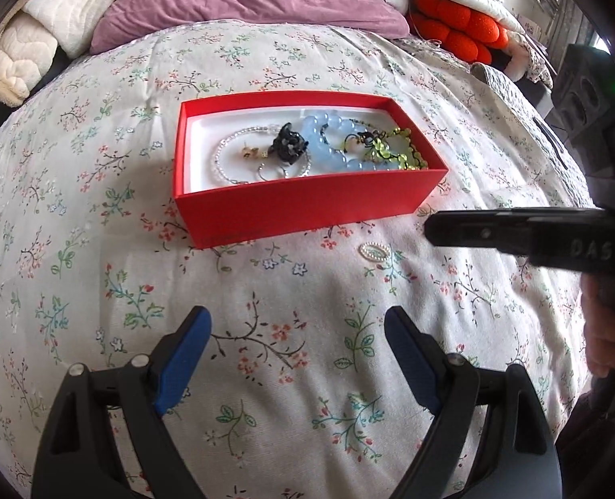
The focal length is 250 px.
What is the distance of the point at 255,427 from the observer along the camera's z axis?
4.20 inches

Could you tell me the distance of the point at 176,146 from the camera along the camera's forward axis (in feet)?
0.384

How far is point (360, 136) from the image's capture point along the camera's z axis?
0.159 m

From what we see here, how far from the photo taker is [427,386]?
6.8 centimetres

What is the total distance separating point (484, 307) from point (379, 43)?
0.483 m

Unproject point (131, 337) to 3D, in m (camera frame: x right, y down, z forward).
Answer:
(-0.102, 0.052, 0.111)

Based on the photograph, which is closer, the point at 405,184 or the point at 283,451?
the point at 283,451

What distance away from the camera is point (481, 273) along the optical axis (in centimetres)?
17.6

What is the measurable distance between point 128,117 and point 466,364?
1.089ft

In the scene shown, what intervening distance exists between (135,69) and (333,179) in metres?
0.316

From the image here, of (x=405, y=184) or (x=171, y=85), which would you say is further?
(x=171, y=85)

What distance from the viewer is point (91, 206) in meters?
0.141

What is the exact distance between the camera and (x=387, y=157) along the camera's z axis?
152 millimetres

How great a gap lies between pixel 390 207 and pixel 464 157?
186 mm

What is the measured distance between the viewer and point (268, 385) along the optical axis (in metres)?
0.120

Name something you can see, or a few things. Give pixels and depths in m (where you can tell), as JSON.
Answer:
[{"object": "clear beaded strand", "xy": [226, 153]}, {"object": "red cardboard box", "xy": [299, 201], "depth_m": 0.138}, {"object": "white floral bedspread", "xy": [266, 353], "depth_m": 0.128}]

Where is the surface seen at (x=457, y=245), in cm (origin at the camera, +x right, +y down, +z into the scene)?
(8.3, -0.2, 11.9)

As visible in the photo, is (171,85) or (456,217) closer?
(456,217)
